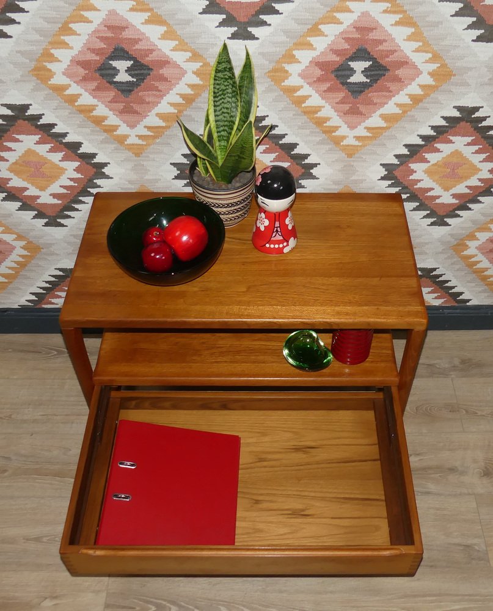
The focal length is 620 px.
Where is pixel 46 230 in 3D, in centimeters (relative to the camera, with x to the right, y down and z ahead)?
(-59, -22, 182)

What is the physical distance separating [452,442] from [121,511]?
3.18ft

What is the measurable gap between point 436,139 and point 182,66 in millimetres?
663

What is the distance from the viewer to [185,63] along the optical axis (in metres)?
1.44

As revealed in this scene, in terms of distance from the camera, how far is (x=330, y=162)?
5.37 ft

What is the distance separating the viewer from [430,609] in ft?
4.99

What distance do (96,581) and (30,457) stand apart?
0.43m

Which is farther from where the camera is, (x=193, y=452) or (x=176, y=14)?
(x=193, y=452)

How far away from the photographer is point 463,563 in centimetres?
159

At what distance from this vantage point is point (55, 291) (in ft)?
6.57

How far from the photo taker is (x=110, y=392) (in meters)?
1.66

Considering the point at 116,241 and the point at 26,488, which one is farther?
the point at 26,488

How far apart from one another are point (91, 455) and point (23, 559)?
402mm

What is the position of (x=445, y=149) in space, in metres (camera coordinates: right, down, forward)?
(0.52, -0.41, 1.61)

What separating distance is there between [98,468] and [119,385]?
0.70ft

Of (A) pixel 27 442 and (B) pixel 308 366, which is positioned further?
(A) pixel 27 442

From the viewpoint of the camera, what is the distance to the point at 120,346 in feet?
5.30

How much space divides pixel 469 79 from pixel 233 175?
23.8 inches

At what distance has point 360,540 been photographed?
1496mm

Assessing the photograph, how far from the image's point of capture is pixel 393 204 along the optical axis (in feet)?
5.32

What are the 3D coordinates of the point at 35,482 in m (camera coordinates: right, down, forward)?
(-0.60, 0.50, 1.76)
